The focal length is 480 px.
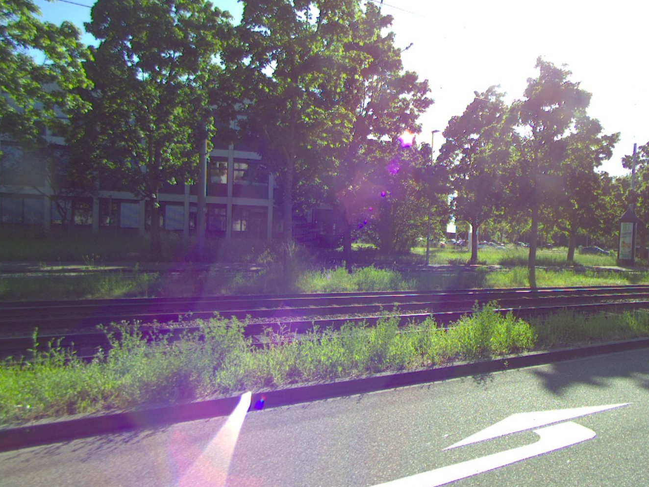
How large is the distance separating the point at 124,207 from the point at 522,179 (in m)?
33.4

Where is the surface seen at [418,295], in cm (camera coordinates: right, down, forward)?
(283, 150, 1432)

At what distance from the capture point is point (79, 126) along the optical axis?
2274 centimetres

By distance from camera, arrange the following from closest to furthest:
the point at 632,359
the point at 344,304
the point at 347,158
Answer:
1. the point at 632,359
2. the point at 344,304
3. the point at 347,158

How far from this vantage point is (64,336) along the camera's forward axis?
7408 millimetres

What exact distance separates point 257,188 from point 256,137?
2845 cm

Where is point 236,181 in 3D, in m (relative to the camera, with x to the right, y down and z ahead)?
(-7.83, -5.27, 43.37)

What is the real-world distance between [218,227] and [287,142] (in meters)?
28.9

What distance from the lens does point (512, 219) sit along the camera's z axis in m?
44.2

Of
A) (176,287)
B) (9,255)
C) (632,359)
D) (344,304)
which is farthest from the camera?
(9,255)

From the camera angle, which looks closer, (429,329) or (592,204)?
(429,329)

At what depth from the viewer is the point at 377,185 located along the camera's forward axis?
29.2 metres

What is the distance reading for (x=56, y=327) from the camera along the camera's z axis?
8201 mm

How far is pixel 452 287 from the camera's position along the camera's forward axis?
15950 millimetres

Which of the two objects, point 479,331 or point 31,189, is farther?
point 31,189

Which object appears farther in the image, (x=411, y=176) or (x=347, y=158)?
(x=411, y=176)

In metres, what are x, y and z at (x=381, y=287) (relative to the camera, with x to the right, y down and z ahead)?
(1.77, 1.31, 14.80)

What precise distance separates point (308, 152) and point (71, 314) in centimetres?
1963

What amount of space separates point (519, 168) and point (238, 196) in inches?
1124

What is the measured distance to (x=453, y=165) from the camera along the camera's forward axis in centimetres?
3526

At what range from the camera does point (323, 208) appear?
44.9m

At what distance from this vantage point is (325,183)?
93.1 feet

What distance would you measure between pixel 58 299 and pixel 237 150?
33.5 m
